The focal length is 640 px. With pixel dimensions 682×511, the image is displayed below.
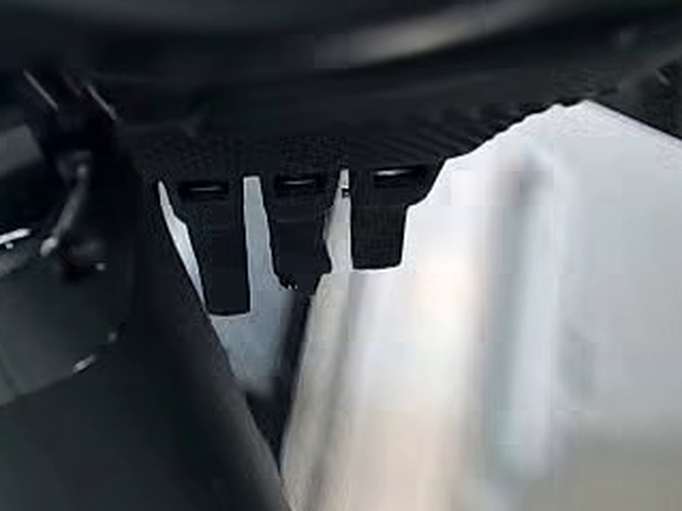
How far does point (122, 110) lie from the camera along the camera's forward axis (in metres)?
0.06

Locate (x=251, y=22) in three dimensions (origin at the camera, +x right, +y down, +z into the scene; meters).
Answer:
(-0.007, -0.018, 0.053)

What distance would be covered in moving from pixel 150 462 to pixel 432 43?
0.05 meters

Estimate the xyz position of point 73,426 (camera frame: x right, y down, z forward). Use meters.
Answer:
(-0.026, 0.017, 0.058)

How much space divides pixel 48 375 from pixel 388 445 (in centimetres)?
20.2

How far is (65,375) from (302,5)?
0.04 m

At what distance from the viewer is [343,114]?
0.07 meters

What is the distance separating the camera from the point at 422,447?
249mm

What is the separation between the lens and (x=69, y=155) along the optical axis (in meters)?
0.06

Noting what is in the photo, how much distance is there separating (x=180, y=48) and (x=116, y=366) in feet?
0.10

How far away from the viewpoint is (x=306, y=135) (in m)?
0.08

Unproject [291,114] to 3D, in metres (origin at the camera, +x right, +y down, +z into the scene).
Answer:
(-0.005, -0.014, 0.066)

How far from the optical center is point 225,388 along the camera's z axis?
7.8 centimetres

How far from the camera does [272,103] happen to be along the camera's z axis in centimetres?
6.3

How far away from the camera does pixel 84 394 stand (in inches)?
2.28

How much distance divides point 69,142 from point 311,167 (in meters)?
0.04

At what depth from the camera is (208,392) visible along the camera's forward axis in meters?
0.07

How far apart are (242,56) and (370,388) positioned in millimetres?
204
